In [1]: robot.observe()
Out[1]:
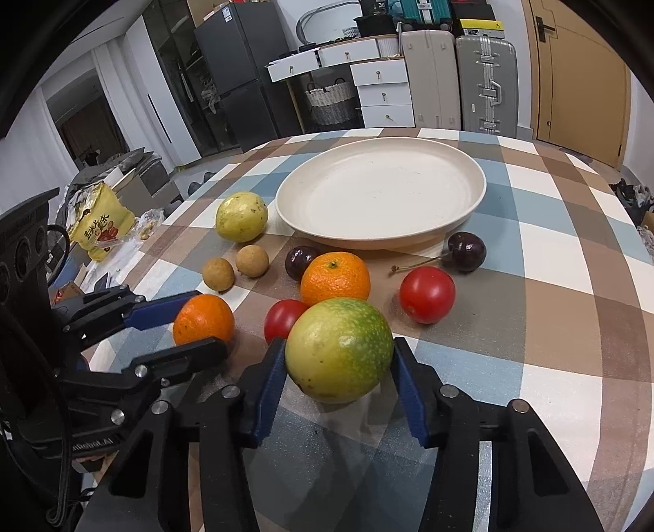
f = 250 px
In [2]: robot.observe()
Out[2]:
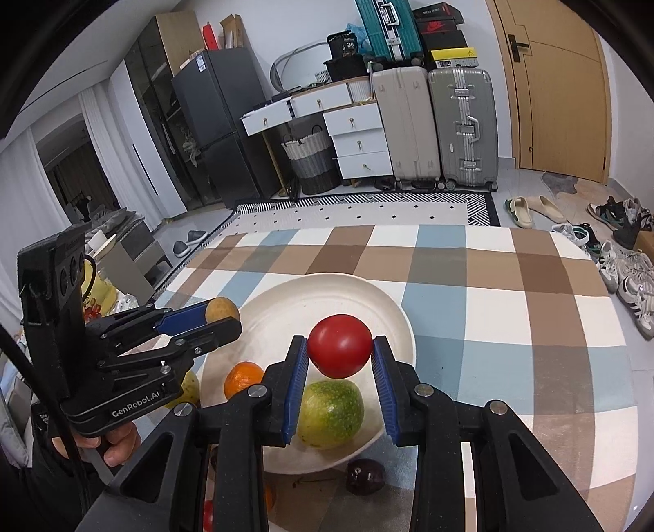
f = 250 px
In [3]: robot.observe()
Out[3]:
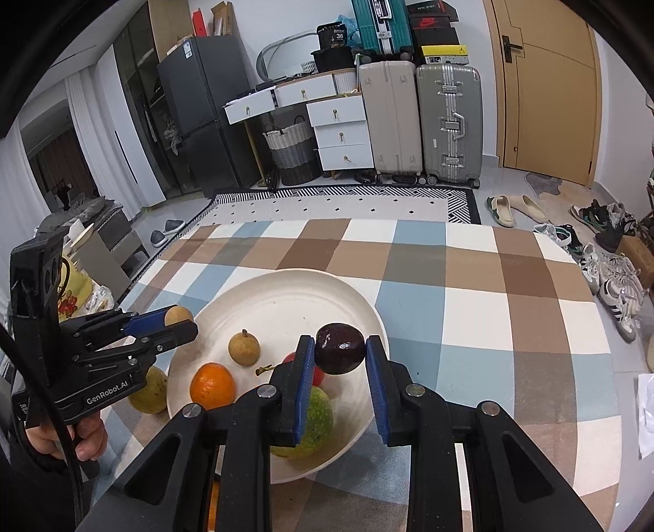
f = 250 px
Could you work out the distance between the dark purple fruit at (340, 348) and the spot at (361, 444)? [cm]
8.8 cm
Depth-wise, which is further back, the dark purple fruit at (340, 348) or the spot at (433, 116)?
The spot at (433, 116)
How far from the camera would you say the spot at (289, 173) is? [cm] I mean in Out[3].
163.1 cm
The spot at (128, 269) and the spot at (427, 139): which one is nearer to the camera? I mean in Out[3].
The spot at (427, 139)
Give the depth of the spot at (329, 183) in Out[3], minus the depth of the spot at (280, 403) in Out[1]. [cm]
146.4 cm
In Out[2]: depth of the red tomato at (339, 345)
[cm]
10.9 cm
